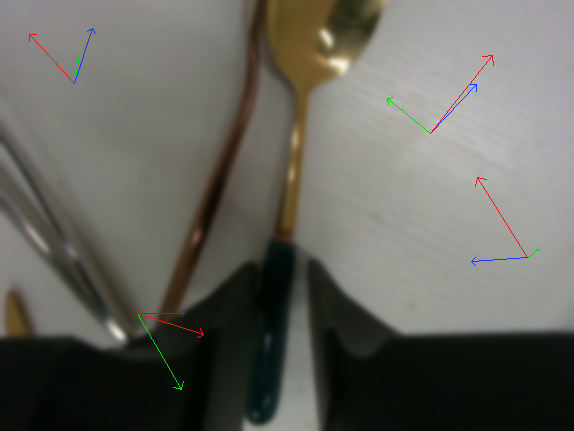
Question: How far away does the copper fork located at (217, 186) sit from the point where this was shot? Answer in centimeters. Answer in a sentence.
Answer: The photo places the copper fork located at (217, 186) at a depth of 14.2 cm.

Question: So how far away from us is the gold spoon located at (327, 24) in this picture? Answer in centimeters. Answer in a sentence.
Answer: The gold spoon located at (327, 24) has a depth from the camera of 12.3 cm.

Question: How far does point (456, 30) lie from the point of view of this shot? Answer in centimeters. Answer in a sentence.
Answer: From where the picture was taken, point (456, 30) is about 12.8 cm away.

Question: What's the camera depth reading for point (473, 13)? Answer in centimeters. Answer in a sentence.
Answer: Point (473, 13) is at a depth of 12.6 cm.

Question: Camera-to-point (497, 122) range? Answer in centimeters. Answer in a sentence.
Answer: The distance from the camera to point (497, 122) comes out to 13.5 cm.

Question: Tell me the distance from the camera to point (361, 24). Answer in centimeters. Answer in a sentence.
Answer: Point (361, 24) is at a depth of 12.5 cm.

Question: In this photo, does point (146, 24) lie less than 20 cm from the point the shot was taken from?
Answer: Yes.

